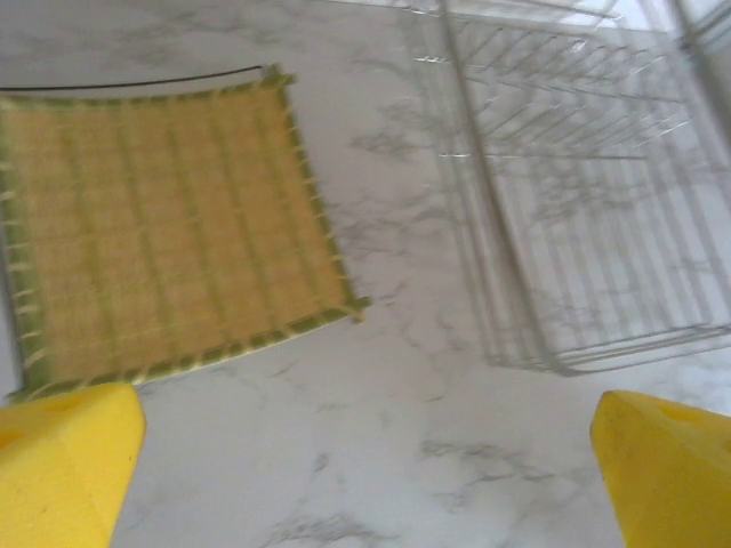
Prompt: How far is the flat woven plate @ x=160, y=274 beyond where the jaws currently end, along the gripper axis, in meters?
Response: 0.197 meters.

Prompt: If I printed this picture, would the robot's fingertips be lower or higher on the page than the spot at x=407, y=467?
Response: Higher.

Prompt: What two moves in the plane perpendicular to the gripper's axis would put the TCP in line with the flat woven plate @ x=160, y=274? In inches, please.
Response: Left 5.7 inches, down 3.2 inches.

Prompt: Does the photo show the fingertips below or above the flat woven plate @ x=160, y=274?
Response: Below.

